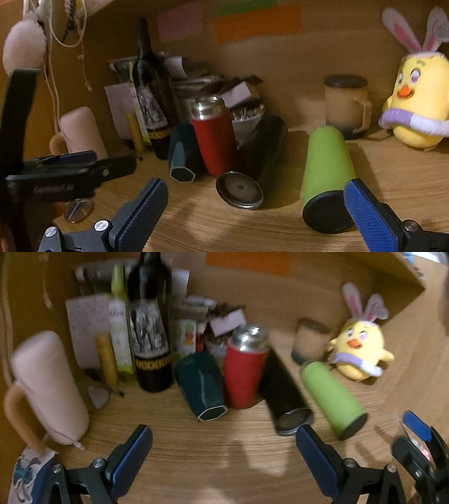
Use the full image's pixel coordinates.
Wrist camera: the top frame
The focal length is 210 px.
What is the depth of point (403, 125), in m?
0.28
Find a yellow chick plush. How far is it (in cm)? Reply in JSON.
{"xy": [422, 104], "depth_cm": 25.6}
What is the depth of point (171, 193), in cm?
30.9
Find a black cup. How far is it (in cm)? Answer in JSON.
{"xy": [259, 165], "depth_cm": 26.9}
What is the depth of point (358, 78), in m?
0.37
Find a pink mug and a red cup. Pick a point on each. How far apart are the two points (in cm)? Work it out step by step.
Pink mug: at (82, 131), depth ~ 30.3 cm
Red cup: at (215, 138), depth ~ 30.9 cm
Offset across the image ~ 27.3 cm
Depth offset = 30.9 - 30.3 = 0.6 cm
Straight-line distance = sqrt(offset across the image**2 + depth offset**2) = sqrt(27.3**2 + 0.6**2) = 27.3 cm
